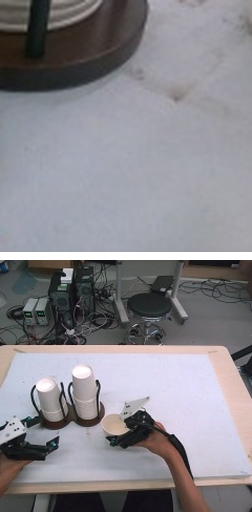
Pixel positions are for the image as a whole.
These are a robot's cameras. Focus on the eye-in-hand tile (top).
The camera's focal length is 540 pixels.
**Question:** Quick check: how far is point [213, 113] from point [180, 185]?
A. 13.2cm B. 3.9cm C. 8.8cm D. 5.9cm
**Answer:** B

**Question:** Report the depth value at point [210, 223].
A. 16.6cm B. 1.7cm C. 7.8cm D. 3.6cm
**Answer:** A

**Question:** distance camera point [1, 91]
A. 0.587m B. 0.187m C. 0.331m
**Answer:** B

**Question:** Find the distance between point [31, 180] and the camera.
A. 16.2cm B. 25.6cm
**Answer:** A

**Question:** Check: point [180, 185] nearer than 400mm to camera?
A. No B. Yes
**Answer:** B

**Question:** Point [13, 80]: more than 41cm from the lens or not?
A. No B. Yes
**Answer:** A

